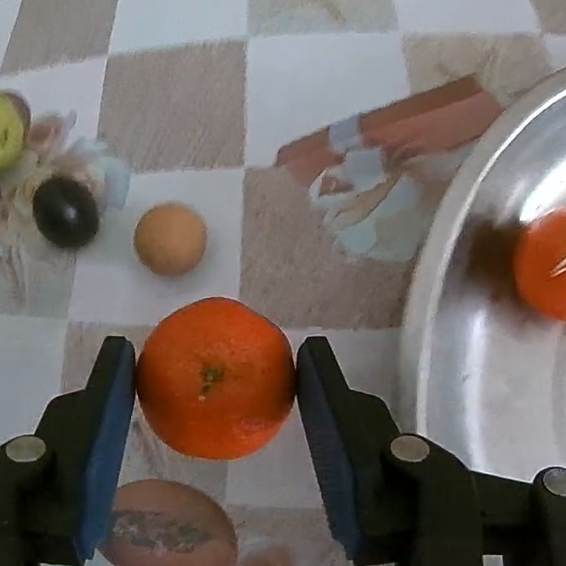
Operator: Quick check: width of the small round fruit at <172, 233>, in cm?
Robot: About 2.5 centimeters, judging by the image.
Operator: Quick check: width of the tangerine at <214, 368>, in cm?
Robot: About 3.7 centimeters, judging by the image.
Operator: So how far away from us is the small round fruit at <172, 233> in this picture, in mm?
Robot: Its depth is about 179 millimeters.
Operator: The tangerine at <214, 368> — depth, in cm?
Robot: Estimated at 11.1 centimeters.
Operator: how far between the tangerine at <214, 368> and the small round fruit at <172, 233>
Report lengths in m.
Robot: Approximately 0.074 meters.
